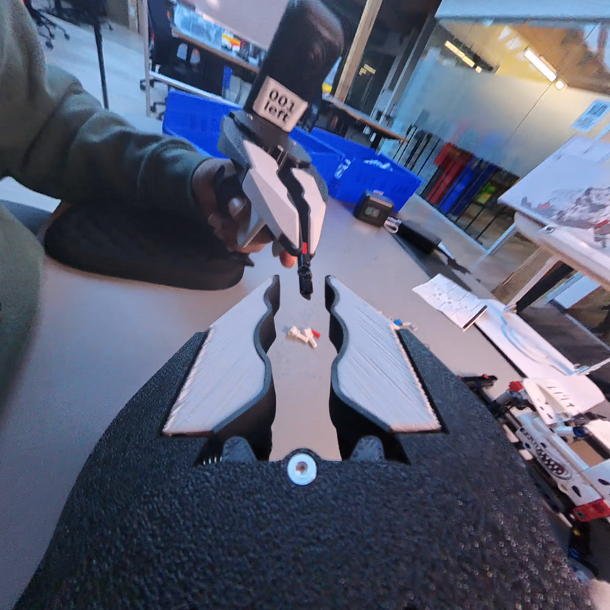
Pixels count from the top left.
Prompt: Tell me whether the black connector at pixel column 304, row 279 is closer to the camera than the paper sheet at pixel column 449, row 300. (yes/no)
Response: Yes.

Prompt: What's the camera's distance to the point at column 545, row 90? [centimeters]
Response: 324.7 cm.

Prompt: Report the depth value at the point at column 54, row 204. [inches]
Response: 11.1 in.

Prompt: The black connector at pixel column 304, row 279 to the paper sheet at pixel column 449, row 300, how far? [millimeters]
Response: 415 mm.

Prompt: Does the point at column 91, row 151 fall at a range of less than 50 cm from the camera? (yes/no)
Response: Yes.

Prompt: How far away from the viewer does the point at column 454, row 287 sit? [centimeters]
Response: 50.1 cm.

